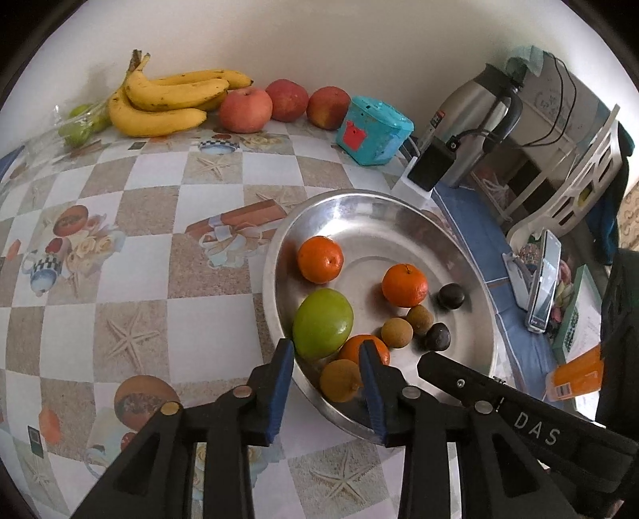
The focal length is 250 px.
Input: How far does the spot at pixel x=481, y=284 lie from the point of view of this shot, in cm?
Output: It's roughly 23.3 cm from the lens.
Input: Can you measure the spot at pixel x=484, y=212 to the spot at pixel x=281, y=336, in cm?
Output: I'd say 49.4 cm.
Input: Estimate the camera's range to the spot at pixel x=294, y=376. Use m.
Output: 0.131 m, roughly.
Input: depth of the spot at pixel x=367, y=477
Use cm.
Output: 13.6 cm, roughly.
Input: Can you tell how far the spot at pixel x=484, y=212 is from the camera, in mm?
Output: I'd estimate 423 mm.
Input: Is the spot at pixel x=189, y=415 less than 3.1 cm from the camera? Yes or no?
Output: no
